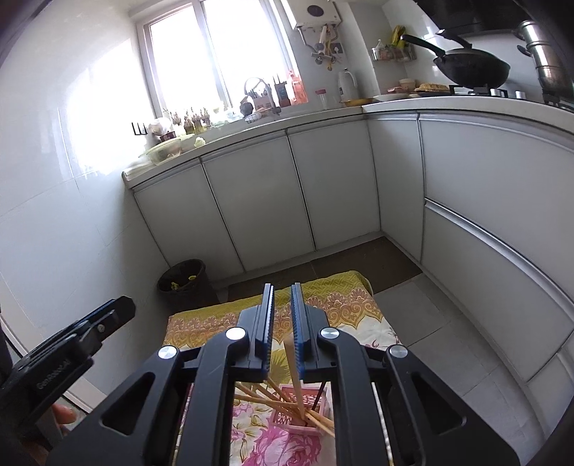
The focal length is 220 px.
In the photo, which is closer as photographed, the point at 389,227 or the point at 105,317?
the point at 105,317

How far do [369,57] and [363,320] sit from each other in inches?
55.76

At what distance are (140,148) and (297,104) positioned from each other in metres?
1.064

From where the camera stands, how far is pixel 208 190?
967 mm

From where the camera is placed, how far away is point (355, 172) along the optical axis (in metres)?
1.026

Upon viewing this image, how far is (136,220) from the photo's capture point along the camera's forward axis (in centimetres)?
90.4

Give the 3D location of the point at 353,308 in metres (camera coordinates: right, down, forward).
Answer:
(0.174, 0.175, 0.508)

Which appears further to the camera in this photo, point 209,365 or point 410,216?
point 410,216

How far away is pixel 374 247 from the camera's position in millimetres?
1202

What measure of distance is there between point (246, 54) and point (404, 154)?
4.386 ft

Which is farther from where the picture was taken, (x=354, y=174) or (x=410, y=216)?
(x=354, y=174)

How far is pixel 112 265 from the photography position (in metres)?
0.658

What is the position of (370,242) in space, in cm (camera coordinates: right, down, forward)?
(51.7, 3.2, 124.7)

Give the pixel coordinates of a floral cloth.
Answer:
[200,326]

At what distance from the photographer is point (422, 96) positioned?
794 millimetres

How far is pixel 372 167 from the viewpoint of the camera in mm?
1025

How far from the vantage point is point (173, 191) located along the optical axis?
3.079ft

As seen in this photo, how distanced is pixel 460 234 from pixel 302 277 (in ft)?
2.624

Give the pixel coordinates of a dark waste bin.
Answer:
(183, 283)

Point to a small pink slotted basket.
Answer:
(295, 392)
